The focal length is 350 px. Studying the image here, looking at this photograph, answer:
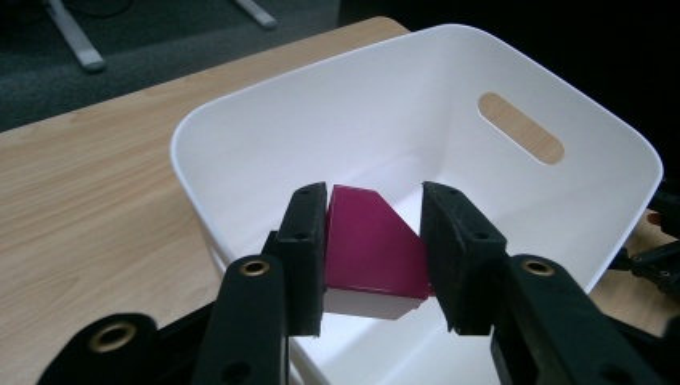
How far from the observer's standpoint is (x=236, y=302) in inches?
2.40

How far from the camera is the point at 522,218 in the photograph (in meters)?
0.314

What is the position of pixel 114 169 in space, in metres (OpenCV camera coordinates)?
(-0.204, -0.022, 0.313)

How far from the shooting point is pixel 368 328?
0.265 m

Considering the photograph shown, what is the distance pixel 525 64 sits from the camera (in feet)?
0.860

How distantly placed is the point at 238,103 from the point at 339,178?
15.6cm

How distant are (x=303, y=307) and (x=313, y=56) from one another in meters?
0.436

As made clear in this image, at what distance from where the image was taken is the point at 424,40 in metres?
0.263

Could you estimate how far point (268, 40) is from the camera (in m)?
1.581

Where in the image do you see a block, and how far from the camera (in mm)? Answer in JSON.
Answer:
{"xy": [372, 241], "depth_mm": 110}

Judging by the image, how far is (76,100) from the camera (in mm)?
1181

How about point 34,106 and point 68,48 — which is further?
point 68,48

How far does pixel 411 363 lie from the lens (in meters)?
0.252

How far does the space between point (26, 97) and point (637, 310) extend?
5.319 feet

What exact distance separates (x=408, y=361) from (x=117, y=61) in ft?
5.042

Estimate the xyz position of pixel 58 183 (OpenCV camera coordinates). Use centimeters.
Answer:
(-24.1, -0.8, 29.5)

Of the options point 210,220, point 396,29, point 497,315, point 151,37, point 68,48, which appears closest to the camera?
point 497,315

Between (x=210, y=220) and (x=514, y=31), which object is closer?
(x=210, y=220)
